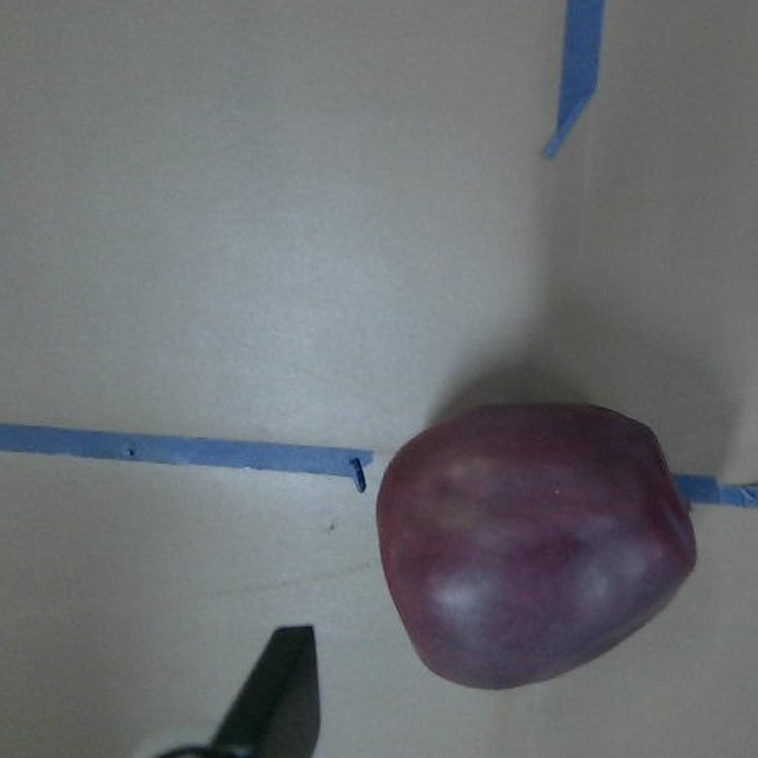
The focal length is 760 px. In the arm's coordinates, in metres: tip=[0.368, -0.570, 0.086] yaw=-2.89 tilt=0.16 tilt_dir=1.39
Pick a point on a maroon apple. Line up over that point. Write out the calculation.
Maroon apple: pixel (538, 531)
Where the gripper would land: (544, 549)
Offset right in the picture ≈ -0.002 m
Offset up in the picture ≈ 0.004 m
Picture right, in the arm's axes = (cos(yaw), sin(yaw)) = (cos(-2.89), sin(-2.89)) = (-0.969, -0.249)
Picture up, in the arm's axes = (-sin(yaw), cos(yaw)) = (0.249, -0.969)
Move = offset right * picture right + offset up * picture up = -0.002 * (-0.969, -0.249) + 0.004 * (0.249, -0.969) = (0.003, -0.003) m
New position = tip + move = (0.368, -0.570) + (0.003, -0.003) = (0.371, -0.573) m
Distance to move = sqrt(0.003^2 + (-0.003)^2) = 0.004 m
Lined up before the move (within 0.02 m)? 0.004 < 0.02, so yes
